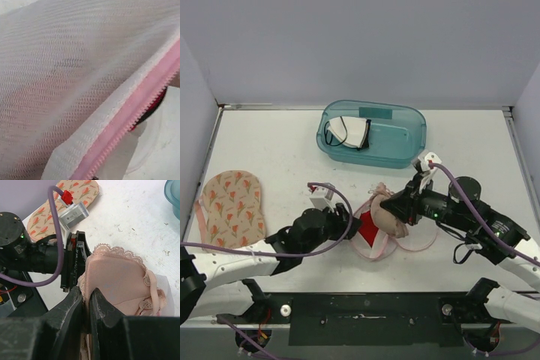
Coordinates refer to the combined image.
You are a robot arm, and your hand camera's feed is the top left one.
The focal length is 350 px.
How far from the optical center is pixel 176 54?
113mm

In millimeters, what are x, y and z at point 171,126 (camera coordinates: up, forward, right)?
(-41, 398, 88)

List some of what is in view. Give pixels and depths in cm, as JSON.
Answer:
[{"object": "pink zipper", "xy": [125, 118], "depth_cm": 10.7}]

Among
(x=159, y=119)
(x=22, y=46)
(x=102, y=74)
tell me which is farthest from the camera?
(x=159, y=119)

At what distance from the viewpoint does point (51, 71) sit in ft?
0.464

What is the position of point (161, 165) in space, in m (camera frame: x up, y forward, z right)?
(-0.079, 0.371, 0.074)

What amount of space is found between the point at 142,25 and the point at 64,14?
0.037 meters

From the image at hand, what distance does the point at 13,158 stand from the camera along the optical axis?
0.137 m

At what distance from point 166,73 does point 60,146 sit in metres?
0.040

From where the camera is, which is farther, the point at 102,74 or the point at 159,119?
the point at 159,119

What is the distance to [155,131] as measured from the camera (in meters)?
0.376

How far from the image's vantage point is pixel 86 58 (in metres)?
0.137

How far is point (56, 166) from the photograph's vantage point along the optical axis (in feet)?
0.359

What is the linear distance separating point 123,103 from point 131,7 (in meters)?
0.047

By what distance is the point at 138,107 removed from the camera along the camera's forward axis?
10.9 centimetres

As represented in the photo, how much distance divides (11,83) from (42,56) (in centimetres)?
1.8

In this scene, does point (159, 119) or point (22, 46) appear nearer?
point (22, 46)

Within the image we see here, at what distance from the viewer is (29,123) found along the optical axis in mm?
138
